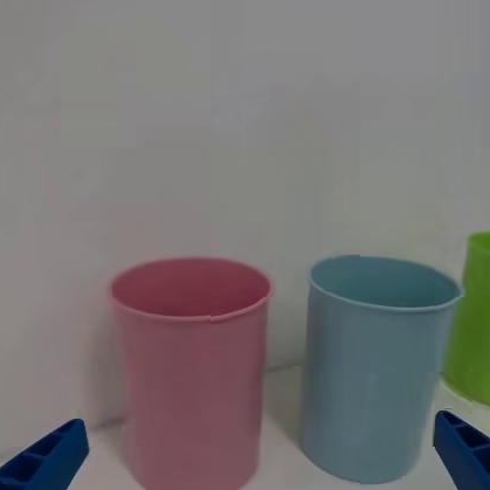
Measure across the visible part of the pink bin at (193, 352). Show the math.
Actual size: about 13.2 cm
Edge pixels: (128, 380), (261, 380)
Apparent size = 261 - 128 = 133 px
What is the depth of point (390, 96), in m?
0.628
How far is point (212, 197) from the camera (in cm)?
55.3
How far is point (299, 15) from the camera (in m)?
0.528
